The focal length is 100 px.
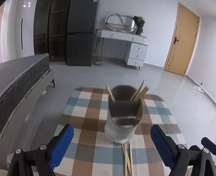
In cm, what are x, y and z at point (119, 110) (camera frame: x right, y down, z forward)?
(3.6, 7.2, 31.3)

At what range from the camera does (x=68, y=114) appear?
414mm

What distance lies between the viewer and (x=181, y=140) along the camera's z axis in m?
0.332

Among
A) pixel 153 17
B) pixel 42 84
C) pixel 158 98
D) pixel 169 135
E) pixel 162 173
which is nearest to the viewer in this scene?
pixel 162 173

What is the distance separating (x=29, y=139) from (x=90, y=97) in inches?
24.79

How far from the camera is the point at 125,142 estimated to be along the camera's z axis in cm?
31.5

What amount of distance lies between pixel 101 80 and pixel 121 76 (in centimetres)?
38.9

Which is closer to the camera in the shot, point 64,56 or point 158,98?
point 158,98

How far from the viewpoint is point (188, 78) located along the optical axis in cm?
242.7

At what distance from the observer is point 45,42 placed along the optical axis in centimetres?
158.0

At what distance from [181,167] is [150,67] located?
8.579 feet

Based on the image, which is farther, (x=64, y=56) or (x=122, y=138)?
(x=64, y=56)

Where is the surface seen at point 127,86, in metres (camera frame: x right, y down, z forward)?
(0.064, -0.005, 0.320)

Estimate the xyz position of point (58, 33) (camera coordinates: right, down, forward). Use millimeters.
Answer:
(-930, -1034, 1531)

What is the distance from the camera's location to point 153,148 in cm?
30.8

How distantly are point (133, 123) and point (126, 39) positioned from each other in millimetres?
1691

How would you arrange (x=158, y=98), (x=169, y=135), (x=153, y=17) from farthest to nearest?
(x=153, y=17), (x=158, y=98), (x=169, y=135)

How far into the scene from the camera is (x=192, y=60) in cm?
220.0

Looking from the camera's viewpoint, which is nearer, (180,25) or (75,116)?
(75,116)

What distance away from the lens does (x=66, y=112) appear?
0.422 meters

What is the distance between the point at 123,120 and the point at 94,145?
141 mm

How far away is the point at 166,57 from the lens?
2278 mm

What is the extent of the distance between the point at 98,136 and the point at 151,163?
22.2 cm
